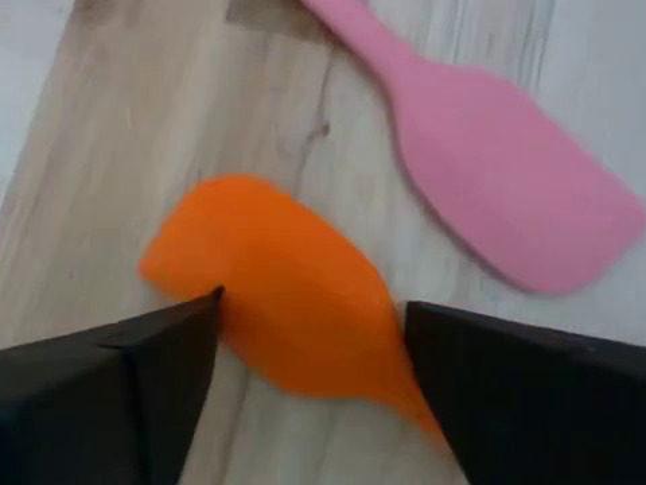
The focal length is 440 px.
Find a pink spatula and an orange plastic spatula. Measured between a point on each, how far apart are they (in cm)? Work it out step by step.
Pink spatula: pixel (540, 209), depth ≈ 10.6 cm
Orange plastic spatula: pixel (310, 322), depth ≈ 10.3 cm
Difference in the image plane ≈ 6.3 cm
Depth difference = 10.6 - 10.3 = 0.3 cm
Distance = √(difference in the image plane² + depth difference²) = √(6.3² + 0.3²) = 6.3 cm
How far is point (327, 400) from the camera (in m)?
0.105
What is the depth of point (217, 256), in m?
0.105
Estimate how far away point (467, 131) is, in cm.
10.8
